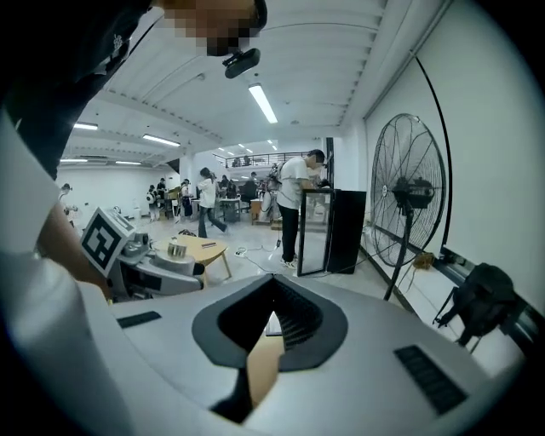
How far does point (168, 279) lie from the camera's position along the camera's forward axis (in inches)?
5.11

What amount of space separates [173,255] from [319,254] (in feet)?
5.414

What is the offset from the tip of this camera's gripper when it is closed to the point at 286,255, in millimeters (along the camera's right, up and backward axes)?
(171, -591, -1690)

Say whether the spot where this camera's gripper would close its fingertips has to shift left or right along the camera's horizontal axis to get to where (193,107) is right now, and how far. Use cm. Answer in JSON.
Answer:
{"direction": "left", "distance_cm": 188.8}

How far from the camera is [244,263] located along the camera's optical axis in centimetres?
191.0

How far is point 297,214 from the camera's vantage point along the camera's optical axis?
5.258 feet

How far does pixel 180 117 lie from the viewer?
2.443 metres

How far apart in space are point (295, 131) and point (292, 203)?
10.494ft

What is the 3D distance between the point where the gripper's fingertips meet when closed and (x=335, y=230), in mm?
1553

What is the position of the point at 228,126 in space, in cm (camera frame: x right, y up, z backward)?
(-142.6, 257.5, -342.1)

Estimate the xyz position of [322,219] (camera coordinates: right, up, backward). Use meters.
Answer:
(0.555, -0.104, -1.464)

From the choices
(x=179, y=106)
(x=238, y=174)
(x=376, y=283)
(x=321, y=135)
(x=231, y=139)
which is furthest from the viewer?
(x=238, y=174)

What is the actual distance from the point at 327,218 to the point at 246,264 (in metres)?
1.361

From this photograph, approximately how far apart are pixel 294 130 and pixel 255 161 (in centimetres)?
186.1

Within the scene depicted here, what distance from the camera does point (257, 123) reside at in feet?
10.967

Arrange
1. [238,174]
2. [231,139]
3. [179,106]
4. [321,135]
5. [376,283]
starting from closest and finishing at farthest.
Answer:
[376,283]
[179,106]
[321,135]
[231,139]
[238,174]

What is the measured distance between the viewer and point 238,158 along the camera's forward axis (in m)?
4.761

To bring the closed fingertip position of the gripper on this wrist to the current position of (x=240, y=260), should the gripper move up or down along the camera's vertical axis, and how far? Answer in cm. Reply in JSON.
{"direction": "down", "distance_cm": 76.3}

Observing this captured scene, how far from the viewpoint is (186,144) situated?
4193 millimetres

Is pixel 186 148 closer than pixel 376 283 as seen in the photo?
No

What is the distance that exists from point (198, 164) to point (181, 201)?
177.0cm

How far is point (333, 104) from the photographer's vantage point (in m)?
2.311

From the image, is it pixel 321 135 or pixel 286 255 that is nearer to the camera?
pixel 286 255

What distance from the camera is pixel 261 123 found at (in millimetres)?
3367

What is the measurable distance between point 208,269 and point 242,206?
3.650 meters

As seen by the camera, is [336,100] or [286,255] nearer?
[286,255]

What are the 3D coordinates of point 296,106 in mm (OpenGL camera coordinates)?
(509, 2447, -2544)
